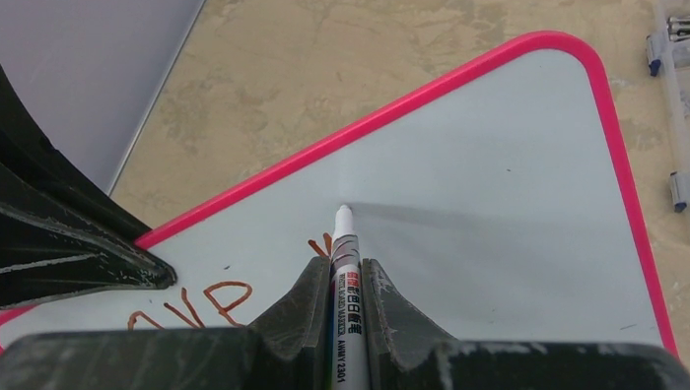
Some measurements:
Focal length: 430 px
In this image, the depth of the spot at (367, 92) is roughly 47 cm.
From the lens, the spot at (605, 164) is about 17 cm away.
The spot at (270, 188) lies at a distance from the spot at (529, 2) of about 37 cm.
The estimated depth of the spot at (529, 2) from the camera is 42 cm.
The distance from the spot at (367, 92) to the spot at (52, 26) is 42 cm.
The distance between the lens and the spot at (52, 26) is 55 cm.
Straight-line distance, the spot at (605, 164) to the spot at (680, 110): 20 cm.
